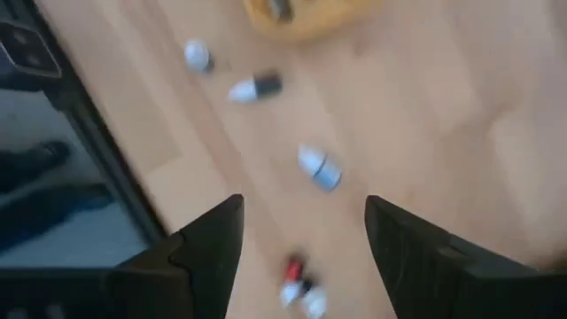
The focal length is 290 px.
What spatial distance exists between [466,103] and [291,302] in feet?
0.881

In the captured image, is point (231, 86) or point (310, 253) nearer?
point (231, 86)

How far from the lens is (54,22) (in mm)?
256

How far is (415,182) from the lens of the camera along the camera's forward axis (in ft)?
0.948

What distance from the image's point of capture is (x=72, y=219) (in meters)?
0.284

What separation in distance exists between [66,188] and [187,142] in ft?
0.423

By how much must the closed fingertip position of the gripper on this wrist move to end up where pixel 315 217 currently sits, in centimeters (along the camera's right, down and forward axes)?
(2.2, 4.0, 18.1)

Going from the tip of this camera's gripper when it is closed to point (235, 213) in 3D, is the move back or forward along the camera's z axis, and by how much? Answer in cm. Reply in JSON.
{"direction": "back", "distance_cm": 2.5}

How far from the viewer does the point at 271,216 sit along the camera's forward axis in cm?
28.8

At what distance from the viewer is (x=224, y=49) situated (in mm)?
263

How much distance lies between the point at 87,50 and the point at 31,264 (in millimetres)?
223

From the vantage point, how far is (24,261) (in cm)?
29.0

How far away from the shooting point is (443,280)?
62 mm

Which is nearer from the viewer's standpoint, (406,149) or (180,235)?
(180,235)

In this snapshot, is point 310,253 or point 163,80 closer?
point 163,80

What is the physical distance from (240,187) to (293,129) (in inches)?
3.01

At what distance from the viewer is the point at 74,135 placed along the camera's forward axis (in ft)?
0.881

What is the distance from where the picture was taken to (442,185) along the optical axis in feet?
0.954

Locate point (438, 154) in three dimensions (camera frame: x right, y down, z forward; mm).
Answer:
(154, -5, 286)

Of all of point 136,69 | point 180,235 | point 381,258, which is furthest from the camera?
point 136,69

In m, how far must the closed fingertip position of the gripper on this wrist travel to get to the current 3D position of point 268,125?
0.175

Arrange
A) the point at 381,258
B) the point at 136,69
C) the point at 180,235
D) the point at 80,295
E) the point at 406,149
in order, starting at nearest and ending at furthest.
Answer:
the point at 80,295 < the point at 180,235 < the point at 381,258 < the point at 136,69 < the point at 406,149

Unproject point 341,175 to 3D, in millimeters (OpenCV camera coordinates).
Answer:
(57, 16, 284)

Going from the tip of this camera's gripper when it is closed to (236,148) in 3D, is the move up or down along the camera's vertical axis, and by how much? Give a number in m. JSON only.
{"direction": "up", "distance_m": 0.029}

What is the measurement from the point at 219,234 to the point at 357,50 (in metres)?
0.246

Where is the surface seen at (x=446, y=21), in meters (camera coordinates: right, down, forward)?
(0.154, -0.129, 0.268)

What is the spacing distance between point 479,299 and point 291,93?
238 mm
